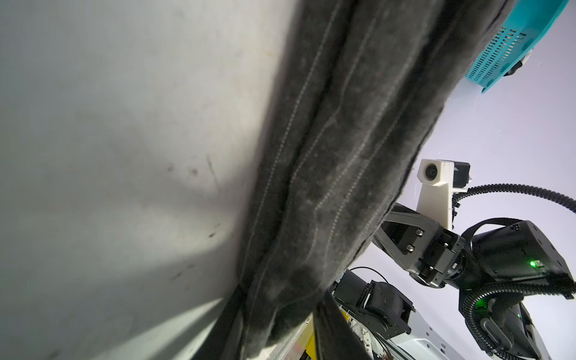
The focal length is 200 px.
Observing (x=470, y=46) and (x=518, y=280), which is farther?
(x=518, y=280)

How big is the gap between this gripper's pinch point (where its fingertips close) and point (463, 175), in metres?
0.297

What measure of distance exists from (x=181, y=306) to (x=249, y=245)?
0.093 feet

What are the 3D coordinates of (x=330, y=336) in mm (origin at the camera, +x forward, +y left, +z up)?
(64, -15, -47)

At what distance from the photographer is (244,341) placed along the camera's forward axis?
0.261ft

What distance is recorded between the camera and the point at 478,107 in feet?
1.798

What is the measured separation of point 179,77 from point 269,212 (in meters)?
0.048

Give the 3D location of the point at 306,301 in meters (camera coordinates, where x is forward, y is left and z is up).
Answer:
(0.079, -0.009, -0.045)

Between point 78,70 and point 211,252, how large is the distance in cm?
5.5

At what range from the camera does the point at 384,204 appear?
0.071 metres

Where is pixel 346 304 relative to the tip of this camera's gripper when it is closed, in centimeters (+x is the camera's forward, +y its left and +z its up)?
(32.9, -13.3, -19.6)

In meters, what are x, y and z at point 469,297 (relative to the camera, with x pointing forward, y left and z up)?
(0.276, -0.255, -0.152)

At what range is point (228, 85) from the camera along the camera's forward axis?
0.145 feet

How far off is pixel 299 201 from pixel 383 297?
18.28 inches

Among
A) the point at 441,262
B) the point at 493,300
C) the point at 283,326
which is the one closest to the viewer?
the point at 283,326

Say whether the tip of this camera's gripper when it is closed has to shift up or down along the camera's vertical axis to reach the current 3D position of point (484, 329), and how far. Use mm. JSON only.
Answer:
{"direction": "down", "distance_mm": 135}

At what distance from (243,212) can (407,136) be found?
0.190 ft

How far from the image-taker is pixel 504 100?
0.528 meters

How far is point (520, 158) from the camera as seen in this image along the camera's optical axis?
0.528 m

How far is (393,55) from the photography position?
48mm

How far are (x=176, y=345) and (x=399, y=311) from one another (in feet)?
1.563

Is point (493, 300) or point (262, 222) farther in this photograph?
point (493, 300)

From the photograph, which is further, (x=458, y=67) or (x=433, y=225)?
(x=433, y=225)

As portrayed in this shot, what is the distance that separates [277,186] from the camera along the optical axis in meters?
0.068

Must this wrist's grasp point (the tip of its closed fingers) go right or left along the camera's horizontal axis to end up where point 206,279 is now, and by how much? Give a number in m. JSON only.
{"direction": "left", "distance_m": 0.027}

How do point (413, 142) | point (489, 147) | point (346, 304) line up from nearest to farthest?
1. point (413, 142)
2. point (346, 304)
3. point (489, 147)

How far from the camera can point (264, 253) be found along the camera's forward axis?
0.262ft
